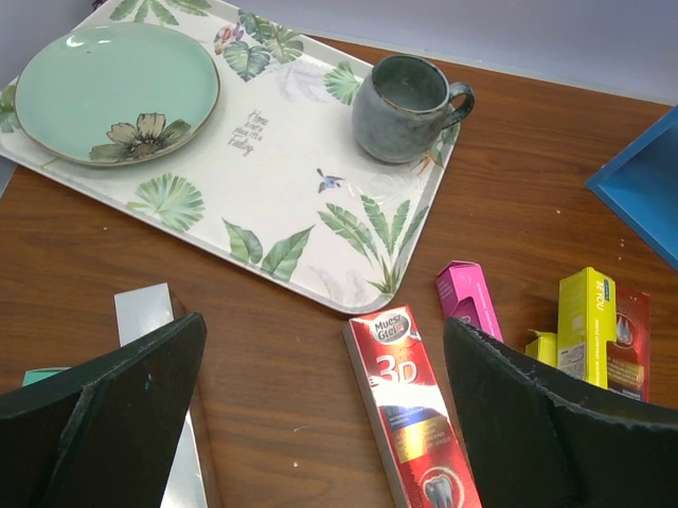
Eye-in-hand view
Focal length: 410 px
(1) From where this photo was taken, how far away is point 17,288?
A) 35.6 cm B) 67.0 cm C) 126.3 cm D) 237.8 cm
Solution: A)
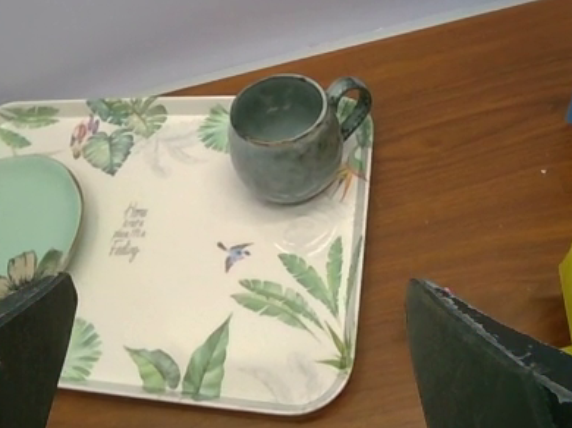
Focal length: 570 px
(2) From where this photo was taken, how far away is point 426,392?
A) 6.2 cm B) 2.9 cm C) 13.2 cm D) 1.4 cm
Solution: C)
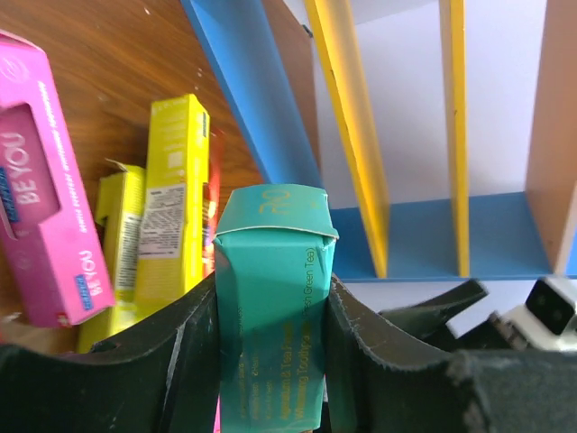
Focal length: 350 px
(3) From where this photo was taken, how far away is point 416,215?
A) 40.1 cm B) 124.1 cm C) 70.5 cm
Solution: C)
